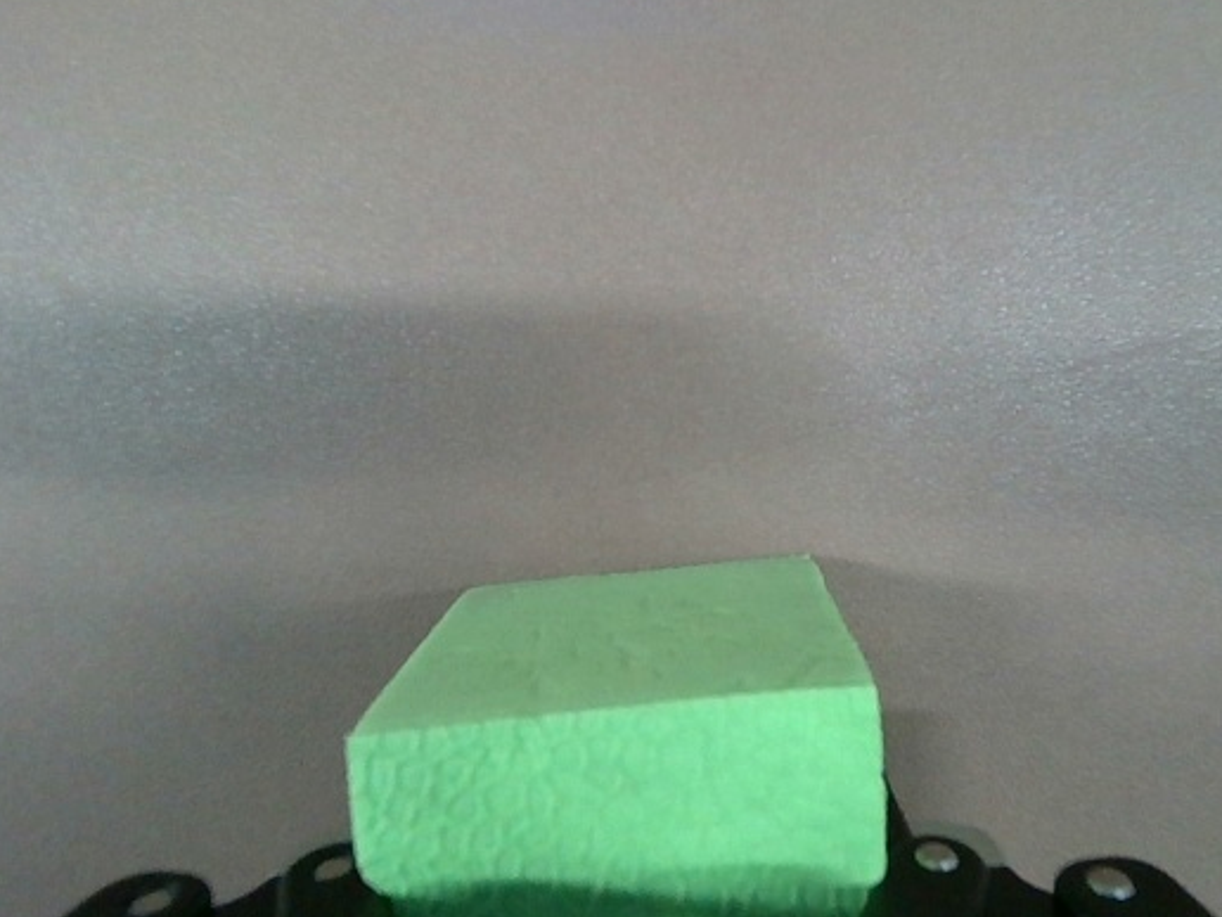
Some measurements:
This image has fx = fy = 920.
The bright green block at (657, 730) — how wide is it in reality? It's about 6.0 centimetres across.
